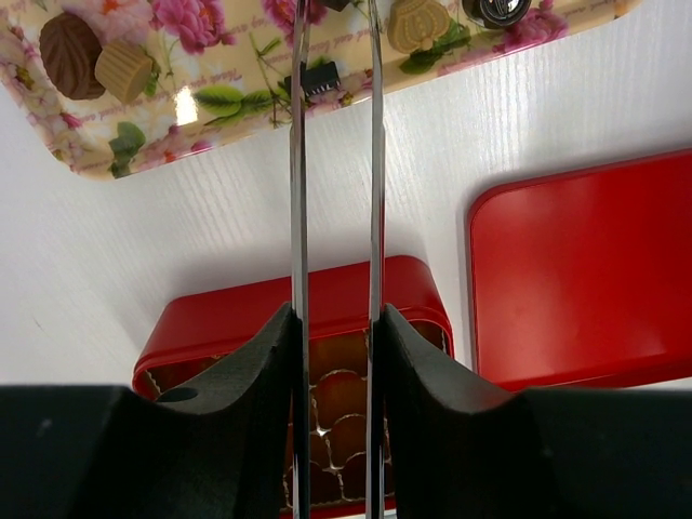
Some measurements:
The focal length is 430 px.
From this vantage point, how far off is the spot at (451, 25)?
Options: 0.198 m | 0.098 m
0.198 m
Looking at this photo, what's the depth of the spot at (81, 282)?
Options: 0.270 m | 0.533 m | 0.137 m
0.270 m
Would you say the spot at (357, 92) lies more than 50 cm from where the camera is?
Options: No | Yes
No
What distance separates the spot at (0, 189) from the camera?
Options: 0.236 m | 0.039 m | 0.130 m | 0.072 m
0.236 m
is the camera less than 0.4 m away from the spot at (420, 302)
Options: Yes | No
Yes
